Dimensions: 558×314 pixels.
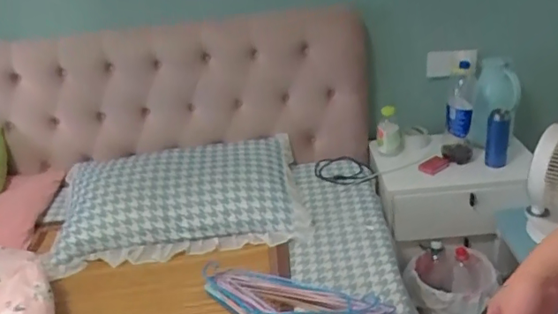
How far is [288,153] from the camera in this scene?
1852 millimetres

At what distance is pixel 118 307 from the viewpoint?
133.4 cm

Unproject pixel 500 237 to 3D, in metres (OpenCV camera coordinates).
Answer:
(0.679, 0.248, 1.594)

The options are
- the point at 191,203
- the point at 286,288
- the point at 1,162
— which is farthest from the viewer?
the point at 1,162

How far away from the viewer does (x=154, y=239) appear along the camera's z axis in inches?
59.40

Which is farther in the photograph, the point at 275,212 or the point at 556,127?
the point at 275,212

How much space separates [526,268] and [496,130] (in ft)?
3.671

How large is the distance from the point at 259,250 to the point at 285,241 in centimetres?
8.0

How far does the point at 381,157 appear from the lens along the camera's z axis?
1703 millimetres

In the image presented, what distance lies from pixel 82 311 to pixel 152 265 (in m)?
0.216

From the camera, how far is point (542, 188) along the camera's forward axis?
1.330 metres

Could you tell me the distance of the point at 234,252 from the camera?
57.58 inches

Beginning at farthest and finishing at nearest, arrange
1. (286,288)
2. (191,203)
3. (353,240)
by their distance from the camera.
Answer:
(191,203) → (353,240) → (286,288)

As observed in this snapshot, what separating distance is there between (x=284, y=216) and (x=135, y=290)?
45.8 cm

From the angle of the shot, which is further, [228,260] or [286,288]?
[228,260]

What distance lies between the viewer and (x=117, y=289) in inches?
55.08

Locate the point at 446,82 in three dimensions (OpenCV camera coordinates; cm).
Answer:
(60.3, -26.9, 186.9)

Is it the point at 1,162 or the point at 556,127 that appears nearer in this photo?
the point at 556,127

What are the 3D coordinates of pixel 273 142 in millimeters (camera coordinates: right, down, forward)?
(-20, -51, 1833)

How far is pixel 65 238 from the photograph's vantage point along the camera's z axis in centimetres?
152.1

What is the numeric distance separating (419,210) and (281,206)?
0.438 m

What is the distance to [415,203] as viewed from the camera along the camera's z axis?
160.2 cm

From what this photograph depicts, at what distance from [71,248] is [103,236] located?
0.326 ft
